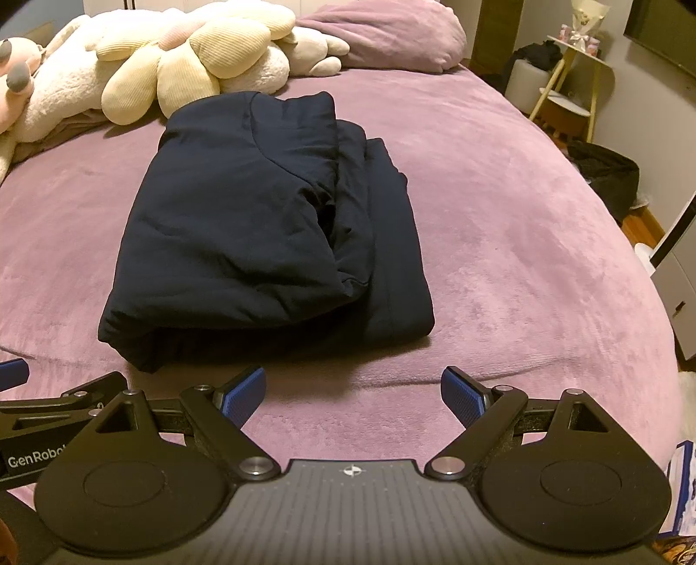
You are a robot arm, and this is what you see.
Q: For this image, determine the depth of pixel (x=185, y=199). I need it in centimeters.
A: 23.3
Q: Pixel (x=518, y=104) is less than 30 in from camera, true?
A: No.
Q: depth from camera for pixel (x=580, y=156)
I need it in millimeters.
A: 1402
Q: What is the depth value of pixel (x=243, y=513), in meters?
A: 0.043
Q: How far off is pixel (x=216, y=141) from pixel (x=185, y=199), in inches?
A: 3.5
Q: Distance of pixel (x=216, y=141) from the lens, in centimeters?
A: 28.0
